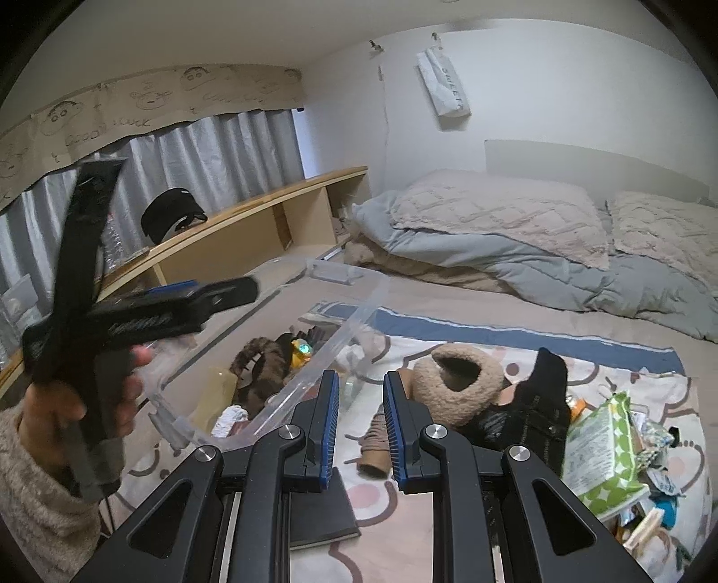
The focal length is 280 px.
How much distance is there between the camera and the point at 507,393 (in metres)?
0.35

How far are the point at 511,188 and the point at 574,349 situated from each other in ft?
1.80

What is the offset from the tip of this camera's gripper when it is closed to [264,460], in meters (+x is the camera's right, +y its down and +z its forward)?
(-0.029, 0.008, -0.061)

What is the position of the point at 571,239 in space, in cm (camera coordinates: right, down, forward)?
(55.3, -18.2, 56.1)

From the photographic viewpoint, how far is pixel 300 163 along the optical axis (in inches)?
48.96

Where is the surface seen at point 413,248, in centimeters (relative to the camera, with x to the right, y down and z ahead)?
(14.9, -17.3, 77.5)

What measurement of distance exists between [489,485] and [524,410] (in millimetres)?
292

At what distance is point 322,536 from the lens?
0.24m

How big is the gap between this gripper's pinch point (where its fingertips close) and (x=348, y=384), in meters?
0.35

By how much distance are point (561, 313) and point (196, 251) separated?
1.14 m

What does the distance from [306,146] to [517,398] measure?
4.706ft

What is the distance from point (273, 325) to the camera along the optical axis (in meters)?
0.72

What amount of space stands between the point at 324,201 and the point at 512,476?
42.53 inches

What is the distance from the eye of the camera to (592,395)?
0.34m

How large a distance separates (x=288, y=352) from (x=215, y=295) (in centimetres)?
33.8

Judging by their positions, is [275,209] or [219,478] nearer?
[219,478]

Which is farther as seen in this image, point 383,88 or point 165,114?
point 383,88

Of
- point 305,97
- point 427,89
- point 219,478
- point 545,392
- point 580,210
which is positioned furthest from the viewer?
point 305,97

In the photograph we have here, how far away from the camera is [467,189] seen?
77.2 cm

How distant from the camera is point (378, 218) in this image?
32.35 inches

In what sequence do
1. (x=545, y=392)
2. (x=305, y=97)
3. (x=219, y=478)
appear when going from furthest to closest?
(x=305, y=97) → (x=545, y=392) → (x=219, y=478)

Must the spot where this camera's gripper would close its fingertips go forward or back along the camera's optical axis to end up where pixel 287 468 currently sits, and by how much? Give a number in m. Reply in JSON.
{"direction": "back", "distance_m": 0.058}

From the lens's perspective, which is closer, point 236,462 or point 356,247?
point 236,462

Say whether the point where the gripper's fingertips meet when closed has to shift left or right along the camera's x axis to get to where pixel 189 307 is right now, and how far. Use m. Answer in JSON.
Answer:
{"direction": "left", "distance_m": 0.086}

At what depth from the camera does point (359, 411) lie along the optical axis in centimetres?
46.4

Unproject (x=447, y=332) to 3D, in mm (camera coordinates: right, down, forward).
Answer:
(190, 55, 589)

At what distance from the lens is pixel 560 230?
0.57 meters
